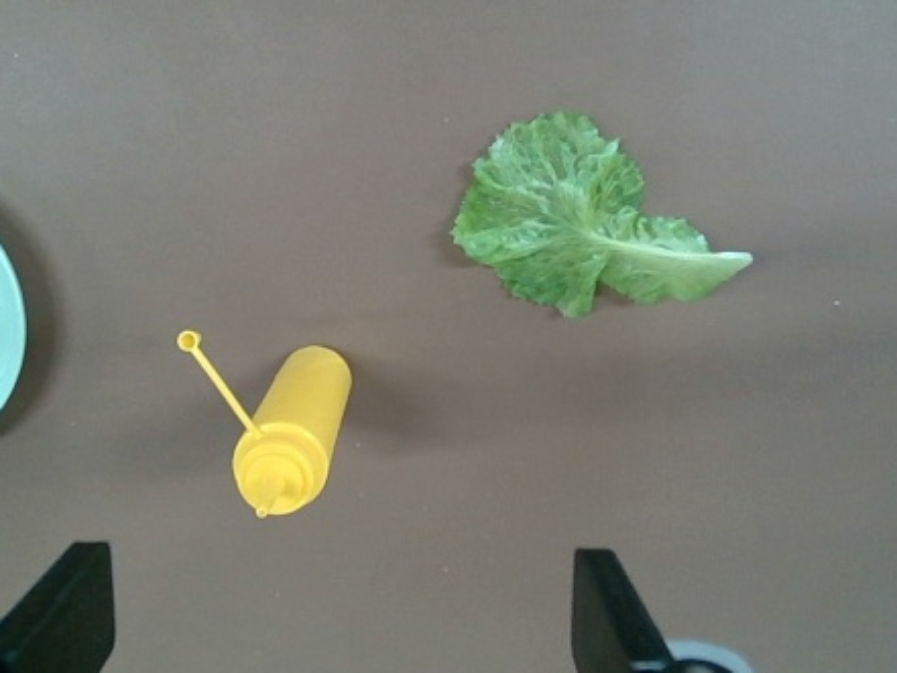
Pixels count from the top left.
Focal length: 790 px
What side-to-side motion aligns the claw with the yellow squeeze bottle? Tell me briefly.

Estimate: 0.042m to the left.

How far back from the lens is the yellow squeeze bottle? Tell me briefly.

Estimated at 0.385m.

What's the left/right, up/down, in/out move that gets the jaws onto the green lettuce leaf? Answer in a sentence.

0.106m to the right, 0.061m up and 0.328m forward to get there.

